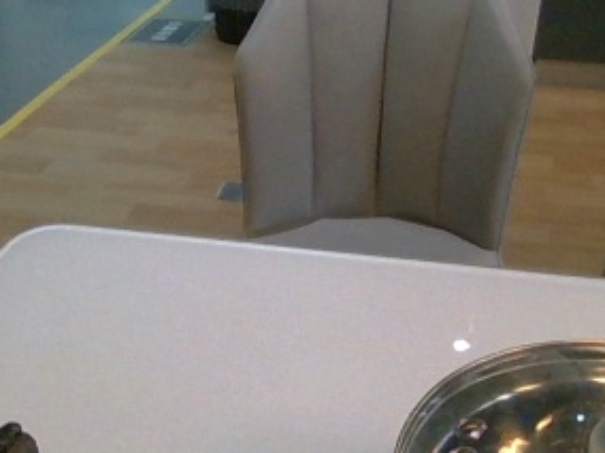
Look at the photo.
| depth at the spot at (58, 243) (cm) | 88 |
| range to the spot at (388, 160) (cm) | 153 |
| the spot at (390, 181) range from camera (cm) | 154 |
